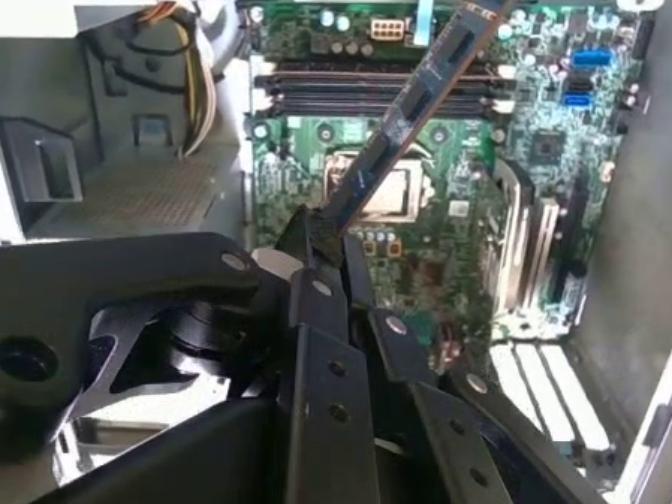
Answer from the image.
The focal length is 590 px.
checking depth order, the spot at pixel x=111, y=308 or the spot at pixel x=611, y=60 nearer the camera?
1. the spot at pixel x=111, y=308
2. the spot at pixel x=611, y=60
1
Report the depth value at the spot at pixel x=282, y=359.
1. 6.5 cm
2. 4.4 cm
3. 13.9 cm
4. 9.5 cm
4
i need the depth for the spot at pixel x=668, y=426
1. 63.5 cm
2. 15.3 cm
3. 7.5 cm
4. 31.2 cm
4
What is the distance between the camera and the spot at pixel x=178, y=319?
1. 10.2 cm
2. 21.2 cm
1
